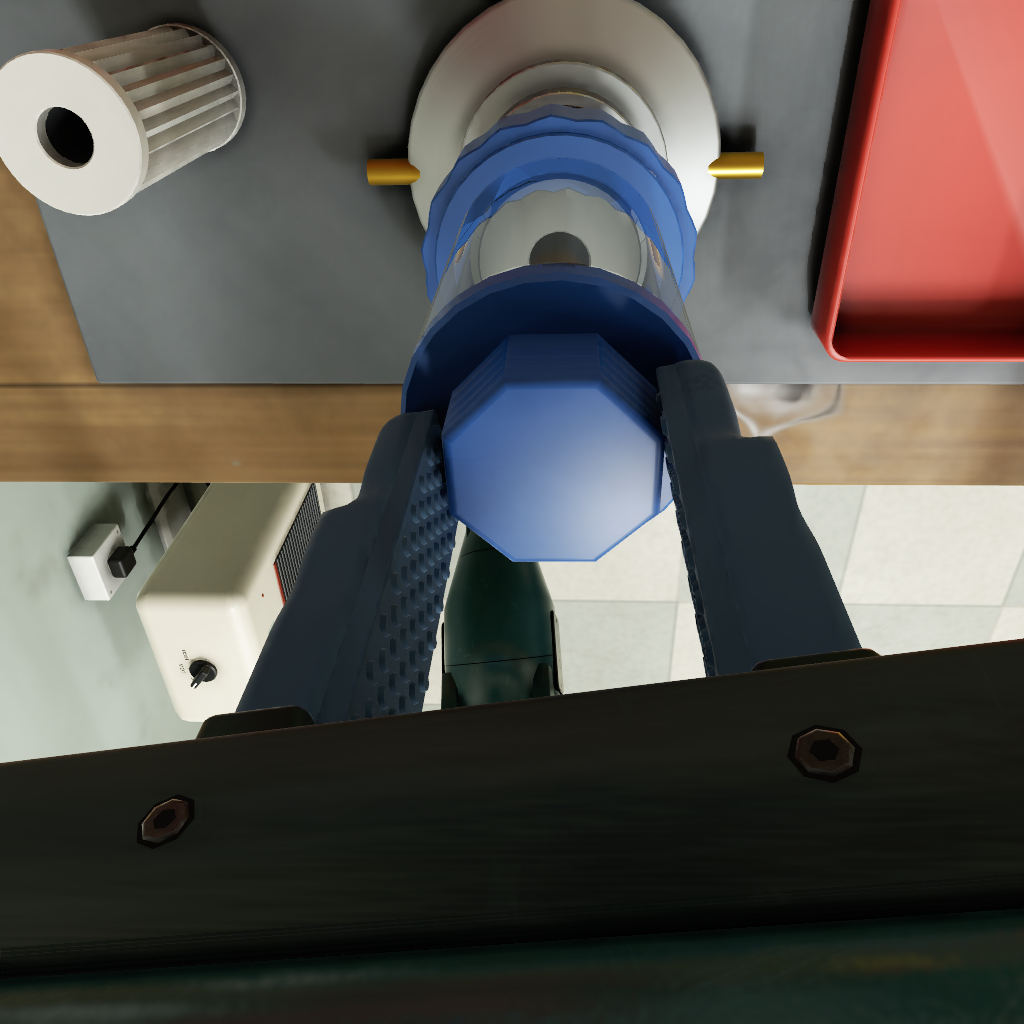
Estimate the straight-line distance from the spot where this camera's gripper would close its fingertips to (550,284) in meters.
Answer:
0.027

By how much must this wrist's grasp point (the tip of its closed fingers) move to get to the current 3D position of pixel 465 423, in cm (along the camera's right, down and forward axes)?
(-1.5, 0.0, -1.7)

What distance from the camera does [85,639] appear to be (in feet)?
4.098

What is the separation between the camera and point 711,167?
1.062ft

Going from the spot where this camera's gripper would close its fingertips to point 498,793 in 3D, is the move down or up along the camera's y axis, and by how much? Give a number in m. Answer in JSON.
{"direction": "down", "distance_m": 0.035}

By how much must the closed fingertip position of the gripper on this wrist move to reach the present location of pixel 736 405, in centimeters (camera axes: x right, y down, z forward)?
(10.4, -3.9, 25.9)

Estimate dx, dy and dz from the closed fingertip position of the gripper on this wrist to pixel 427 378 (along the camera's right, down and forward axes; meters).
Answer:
(-0.023, -0.010, -0.002)

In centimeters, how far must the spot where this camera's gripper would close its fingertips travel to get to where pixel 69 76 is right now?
19.8

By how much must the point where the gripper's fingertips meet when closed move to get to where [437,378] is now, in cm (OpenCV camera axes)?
(-2.1, -1.0, -0.2)

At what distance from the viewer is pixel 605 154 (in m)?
0.213

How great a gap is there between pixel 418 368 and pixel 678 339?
46mm

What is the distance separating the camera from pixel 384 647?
10.5 cm

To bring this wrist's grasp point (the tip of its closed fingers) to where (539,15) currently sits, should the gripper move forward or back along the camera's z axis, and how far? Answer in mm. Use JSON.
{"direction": "forward", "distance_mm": 145}

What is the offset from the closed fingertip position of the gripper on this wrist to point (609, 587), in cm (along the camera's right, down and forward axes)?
(18.2, 16.1, 146.0)

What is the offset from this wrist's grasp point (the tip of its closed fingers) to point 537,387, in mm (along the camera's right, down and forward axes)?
(-4, -6, -22)

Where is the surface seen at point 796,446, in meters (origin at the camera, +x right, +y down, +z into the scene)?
(0.145, -0.033, 0.422)

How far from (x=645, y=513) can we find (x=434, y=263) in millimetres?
123

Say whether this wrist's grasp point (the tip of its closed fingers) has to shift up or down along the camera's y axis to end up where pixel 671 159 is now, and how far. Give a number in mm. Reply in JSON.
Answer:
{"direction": "up", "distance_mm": 121}

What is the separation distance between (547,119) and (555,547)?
0.123 meters

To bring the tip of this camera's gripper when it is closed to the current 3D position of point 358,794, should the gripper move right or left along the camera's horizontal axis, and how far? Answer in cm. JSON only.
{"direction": "left", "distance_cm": 1.9}
